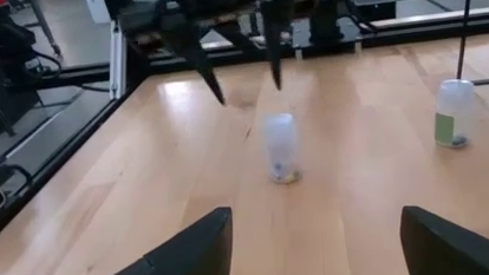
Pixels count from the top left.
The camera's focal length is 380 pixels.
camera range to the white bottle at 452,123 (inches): 14.6
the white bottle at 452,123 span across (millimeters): 34
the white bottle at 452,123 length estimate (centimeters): 6.5
